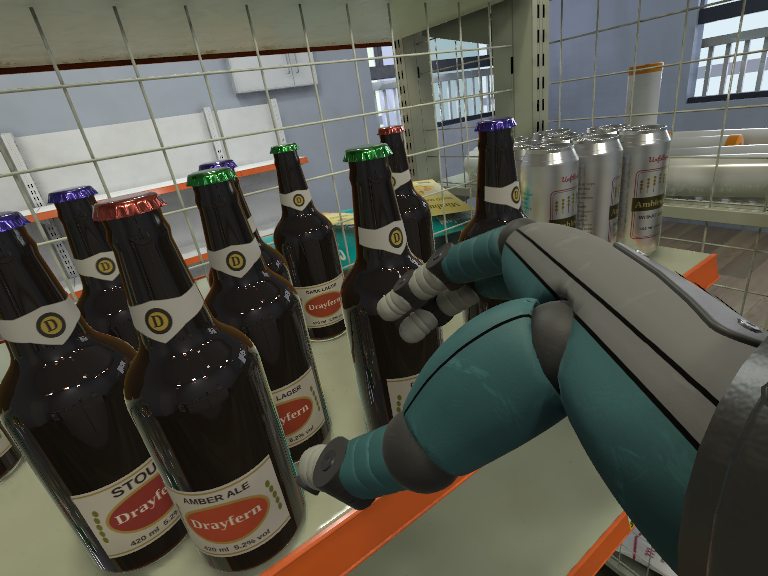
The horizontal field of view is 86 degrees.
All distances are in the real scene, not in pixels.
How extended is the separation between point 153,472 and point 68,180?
2598 mm

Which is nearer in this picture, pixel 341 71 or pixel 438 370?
pixel 438 370

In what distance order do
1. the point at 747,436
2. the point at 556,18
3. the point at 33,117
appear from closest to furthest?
the point at 747,436 < the point at 33,117 < the point at 556,18

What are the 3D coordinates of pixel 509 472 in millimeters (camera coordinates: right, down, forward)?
(211, 310, 693)

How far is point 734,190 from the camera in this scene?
1.975ft

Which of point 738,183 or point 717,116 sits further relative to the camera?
point 717,116

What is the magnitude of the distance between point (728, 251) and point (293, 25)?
3269 mm

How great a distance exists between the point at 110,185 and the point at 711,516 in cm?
283.3

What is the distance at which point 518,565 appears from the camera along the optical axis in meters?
0.557

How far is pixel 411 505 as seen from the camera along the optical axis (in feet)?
0.970

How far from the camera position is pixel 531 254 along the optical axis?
9.4 cm

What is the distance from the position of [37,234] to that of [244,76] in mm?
1462

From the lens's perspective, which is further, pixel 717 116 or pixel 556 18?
pixel 556 18

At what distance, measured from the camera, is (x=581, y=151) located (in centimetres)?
50.0

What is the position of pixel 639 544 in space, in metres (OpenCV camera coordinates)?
(0.622, 0.625, 1.005)

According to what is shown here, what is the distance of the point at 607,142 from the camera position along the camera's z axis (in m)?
0.489

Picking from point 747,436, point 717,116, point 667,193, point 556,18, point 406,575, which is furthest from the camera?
point 556,18

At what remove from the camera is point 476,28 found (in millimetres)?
677

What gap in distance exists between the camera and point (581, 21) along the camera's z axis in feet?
11.337

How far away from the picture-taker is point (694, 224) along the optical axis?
3.289m

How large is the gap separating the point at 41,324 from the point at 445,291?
0.201 metres

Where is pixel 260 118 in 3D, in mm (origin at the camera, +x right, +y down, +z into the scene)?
(-804, -1104, 2688)

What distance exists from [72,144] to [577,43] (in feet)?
12.523
